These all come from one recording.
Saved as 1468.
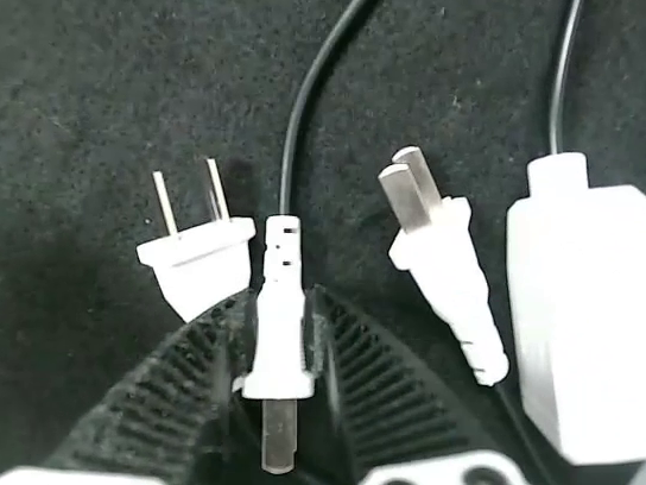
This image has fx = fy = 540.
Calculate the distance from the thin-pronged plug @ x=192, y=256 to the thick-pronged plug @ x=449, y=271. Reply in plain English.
The straight-line distance between the thin-pronged plug @ x=192, y=256 and the thick-pronged plug @ x=449, y=271 is 5.5cm.
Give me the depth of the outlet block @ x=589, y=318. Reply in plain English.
Relative to the camera, the outlet block @ x=589, y=318 sits at a depth of 10.1cm.
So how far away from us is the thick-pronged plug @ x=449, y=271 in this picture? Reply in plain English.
The distance from the camera to the thick-pronged plug @ x=449, y=271 is 11.3cm.
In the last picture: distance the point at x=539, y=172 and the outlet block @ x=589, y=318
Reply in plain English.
From the point at x=539, y=172 to the outlet block @ x=589, y=318 it is 3.0cm.
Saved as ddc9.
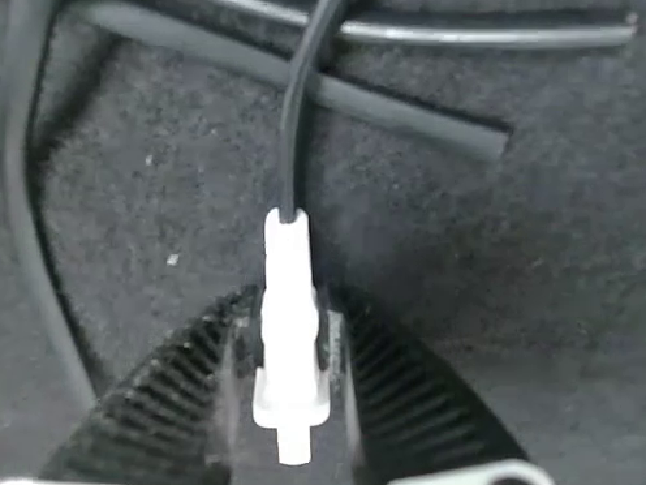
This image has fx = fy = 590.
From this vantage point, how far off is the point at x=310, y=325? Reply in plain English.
The image puts the point at x=310, y=325 at a depth of 11.7cm.
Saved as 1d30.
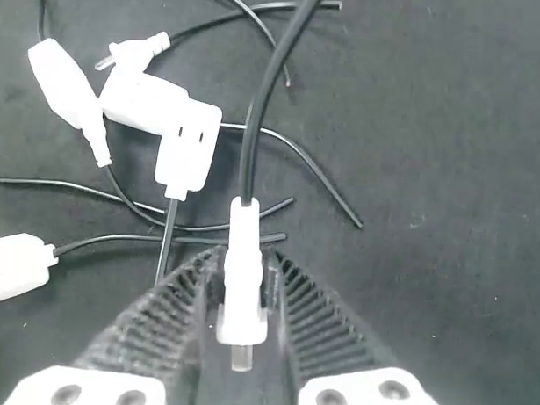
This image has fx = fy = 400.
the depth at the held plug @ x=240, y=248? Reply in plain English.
The camera sees the held plug @ x=240, y=248 at a depth of 12.1cm.
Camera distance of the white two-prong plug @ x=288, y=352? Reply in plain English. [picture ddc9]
The white two-prong plug @ x=288, y=352 lies at roughly 11.9cm from the camera.
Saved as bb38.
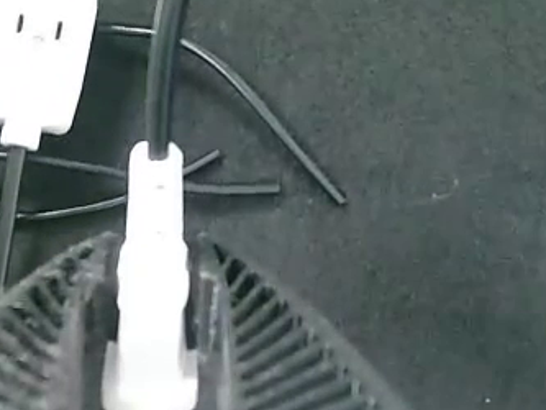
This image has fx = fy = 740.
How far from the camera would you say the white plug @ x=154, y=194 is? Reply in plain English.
The camera sees the white plug @ x=154, y=194 at a depth of 12.6cm.
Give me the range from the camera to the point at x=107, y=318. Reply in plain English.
From the viewpoint of this photo, the point at x=107, y=318 is 12.1cm away.
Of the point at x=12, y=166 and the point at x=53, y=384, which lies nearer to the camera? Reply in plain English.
The point at x=12, y=166 and the point at x=53, y=384 differ in depth, and the closer of them is the point at x=53, y=384.
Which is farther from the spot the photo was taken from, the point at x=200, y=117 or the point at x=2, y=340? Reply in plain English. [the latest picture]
Comparing how far the point at x=200, y=117 and the point at x=2, y=340 are from the camera, the farther is the point at x=200, y=117.
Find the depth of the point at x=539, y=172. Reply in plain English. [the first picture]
From the lens, the point at x=539, y=172 is about 10.9cm away.
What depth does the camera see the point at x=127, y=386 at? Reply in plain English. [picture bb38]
The camera is separated from the point at x=127, y=386 by 12.1cm.
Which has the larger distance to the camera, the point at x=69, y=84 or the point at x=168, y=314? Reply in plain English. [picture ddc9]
Between the point at x=69, y=84 and the point at x=168, y=314, the one lying at greater depth is the point at x=168, y=314.
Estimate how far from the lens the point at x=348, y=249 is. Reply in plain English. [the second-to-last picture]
The camera depth at the point at x=348, y=249 is 23.5cm.
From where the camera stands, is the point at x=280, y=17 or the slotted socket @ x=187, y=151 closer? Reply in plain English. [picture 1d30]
Of the point at x=280, y=17 and the slotted socket @ x=187, y=151, the lower depth value goes to the slotted socket @ x=187, y=151.
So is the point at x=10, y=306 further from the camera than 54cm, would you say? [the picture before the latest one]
No.
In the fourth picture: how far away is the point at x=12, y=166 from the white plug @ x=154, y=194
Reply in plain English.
The distance from the white plug @ x=154, y=194 to the point at x=12, y=166 is 10.5cm.
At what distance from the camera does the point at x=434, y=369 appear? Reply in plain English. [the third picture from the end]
Seen from the camera, the point at x=434, y=369 lies at a depth of 10.3cm.
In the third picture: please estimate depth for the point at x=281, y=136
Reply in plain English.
The distance between the lens and the point at x=281, y=136 is 25.0cm.
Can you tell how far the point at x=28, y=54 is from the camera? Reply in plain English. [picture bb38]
The point at x=28, y=54 sits 22.0cm from the camera.
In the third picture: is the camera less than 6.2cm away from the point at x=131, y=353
No.
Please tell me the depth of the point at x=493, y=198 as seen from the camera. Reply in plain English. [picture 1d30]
The camera depth at the point at x=493, y=198 is 24.4cm.
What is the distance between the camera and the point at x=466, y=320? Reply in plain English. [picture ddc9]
The distance from the camera to the point at x=466, y=320 is 12.4cm.
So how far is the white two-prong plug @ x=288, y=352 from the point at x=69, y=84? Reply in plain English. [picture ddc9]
The white two-prong plug @ x=288, y=352 and the point at x=69, y=84 are 6.4cm apart.
